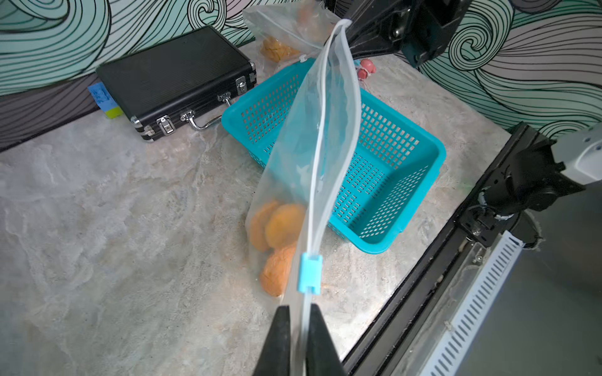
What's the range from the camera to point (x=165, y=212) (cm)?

40.3cm.

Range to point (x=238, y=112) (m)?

0.399m.

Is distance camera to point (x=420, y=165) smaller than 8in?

No.

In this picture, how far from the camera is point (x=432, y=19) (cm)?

17.4cm.

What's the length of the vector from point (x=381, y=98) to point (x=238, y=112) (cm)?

41.1cm.

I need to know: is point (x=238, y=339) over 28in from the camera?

No.

